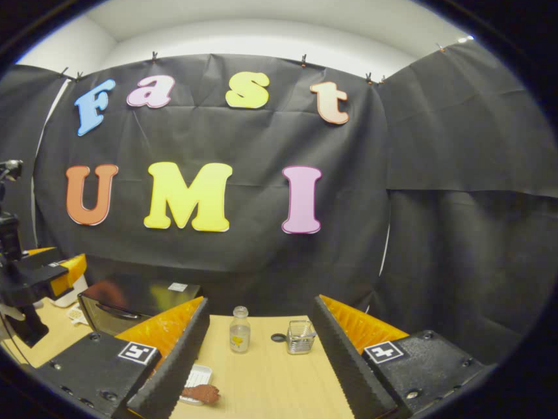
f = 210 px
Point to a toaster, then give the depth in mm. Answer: not in frame
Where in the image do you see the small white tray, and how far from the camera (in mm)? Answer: (x=199, y=373), 342 millimeters
